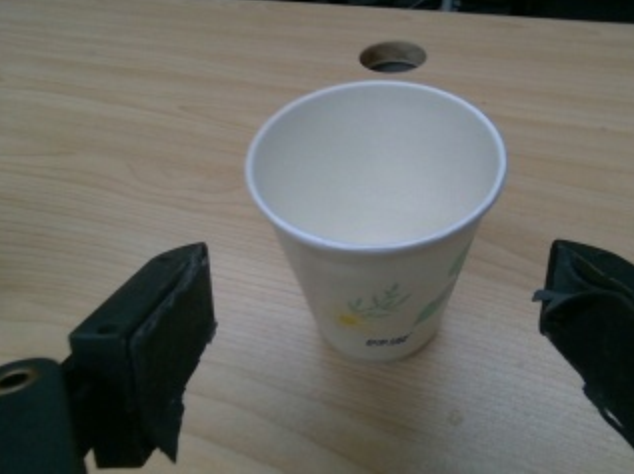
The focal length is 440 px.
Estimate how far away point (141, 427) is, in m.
0.067
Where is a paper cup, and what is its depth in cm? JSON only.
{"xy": [377, 209], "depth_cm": 16.6}
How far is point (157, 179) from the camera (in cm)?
25.1
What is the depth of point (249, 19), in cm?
39.1
